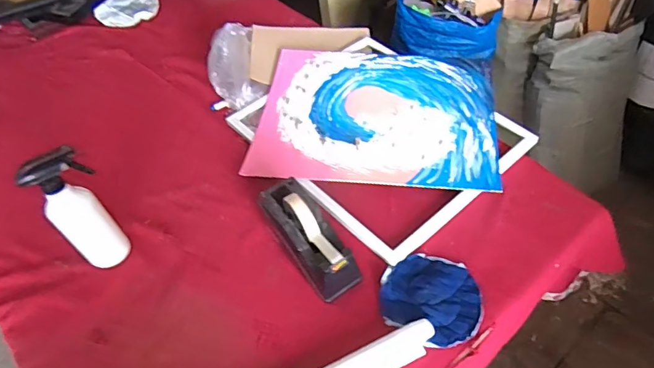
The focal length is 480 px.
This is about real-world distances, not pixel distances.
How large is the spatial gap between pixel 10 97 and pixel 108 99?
23.1 centimetres

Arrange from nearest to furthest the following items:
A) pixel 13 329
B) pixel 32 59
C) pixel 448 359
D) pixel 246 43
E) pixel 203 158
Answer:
1. pixel 448 359
2. pixel 13 329
3. pixel 203 158
4. pixel 246 43
5. pixel 32 59

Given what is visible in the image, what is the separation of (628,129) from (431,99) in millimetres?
1055

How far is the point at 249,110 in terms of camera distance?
1073 millimetres

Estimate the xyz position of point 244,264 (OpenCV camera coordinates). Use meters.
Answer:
(-0.136, 0.135, 0.809)

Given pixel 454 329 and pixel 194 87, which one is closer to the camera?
pixel 454 329

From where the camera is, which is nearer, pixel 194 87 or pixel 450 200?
pixel 450 200

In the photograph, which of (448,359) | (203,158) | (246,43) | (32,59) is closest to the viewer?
(448,359)

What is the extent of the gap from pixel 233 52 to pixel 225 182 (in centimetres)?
31.6

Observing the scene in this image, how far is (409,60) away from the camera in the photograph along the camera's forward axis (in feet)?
3.68

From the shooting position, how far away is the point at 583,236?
2.675ft

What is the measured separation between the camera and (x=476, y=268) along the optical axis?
0.78 meters

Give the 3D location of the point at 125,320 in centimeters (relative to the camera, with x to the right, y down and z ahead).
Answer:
(-32.1, 21.9, 78.6)

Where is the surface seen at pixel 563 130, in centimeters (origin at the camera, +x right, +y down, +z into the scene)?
(77.5, -17.6, 150.4)

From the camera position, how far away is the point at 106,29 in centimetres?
136.3

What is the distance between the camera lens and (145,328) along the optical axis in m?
0.77

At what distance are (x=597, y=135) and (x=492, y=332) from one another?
45.29 inches

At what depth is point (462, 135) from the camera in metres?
0.96

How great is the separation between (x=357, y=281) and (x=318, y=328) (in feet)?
0.32

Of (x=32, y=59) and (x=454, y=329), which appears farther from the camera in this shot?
(x=32, y=59)

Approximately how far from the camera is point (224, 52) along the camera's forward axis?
107.2 cm

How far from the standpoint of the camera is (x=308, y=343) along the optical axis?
0.73 metres

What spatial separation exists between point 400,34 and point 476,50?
0.23 m
